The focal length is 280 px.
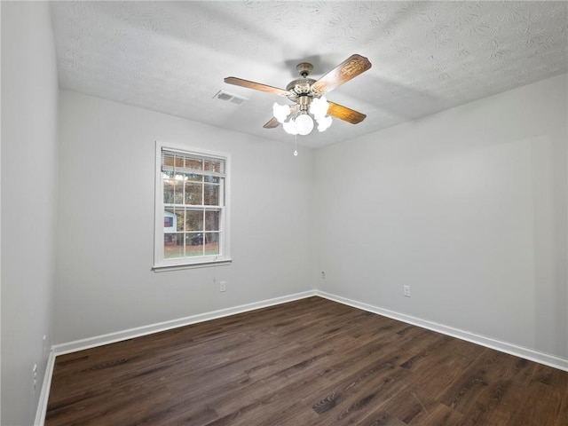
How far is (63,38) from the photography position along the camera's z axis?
1.99 m

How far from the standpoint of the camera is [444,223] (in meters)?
3.26

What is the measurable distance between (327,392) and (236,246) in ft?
7.43

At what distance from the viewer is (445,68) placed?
7.83ft

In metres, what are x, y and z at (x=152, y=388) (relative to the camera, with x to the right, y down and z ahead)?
(-1.01, 1.35, 2.15)

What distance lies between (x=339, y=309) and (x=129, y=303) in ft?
8.93

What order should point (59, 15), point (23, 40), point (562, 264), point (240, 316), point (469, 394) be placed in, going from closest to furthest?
point (23, 40) → point (59, 15) → point (469, 394) → point (562, 264) → point (240, 316)

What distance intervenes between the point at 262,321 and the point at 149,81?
2.94 metres

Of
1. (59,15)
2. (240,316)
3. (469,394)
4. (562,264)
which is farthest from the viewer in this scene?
(240,316)

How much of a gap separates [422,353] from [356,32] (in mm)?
2855

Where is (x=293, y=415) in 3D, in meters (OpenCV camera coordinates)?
(0.06, 1.35, 1.86)

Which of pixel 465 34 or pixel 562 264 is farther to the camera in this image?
pixel 562 264

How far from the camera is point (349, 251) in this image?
432cm

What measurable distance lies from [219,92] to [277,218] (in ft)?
6.95

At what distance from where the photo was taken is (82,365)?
248cm

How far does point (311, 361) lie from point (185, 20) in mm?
2859

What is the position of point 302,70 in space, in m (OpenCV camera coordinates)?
(0.15, -1.17, 2.30)

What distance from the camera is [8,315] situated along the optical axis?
1.01m

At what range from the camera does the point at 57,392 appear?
2078 millimetres

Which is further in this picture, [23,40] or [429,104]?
[429,104]

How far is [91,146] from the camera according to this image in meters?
2.90

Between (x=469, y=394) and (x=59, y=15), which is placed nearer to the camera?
(x=59, y=15)

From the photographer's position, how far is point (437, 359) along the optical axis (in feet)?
8.51
